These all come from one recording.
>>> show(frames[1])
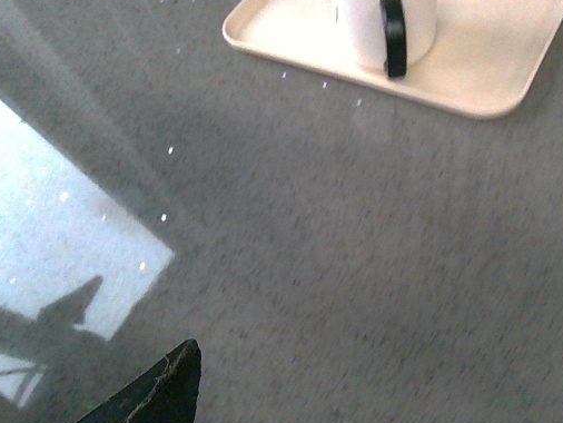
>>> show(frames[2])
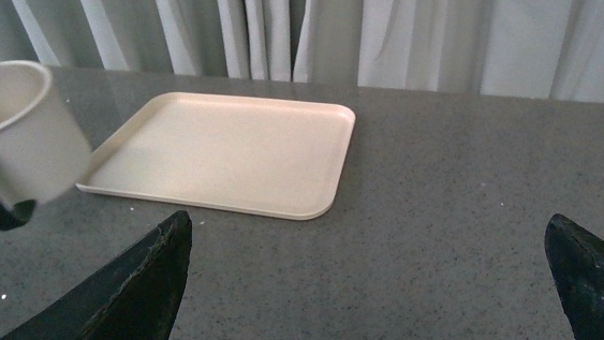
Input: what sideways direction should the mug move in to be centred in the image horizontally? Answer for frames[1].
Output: left
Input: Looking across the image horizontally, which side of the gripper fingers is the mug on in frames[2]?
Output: left
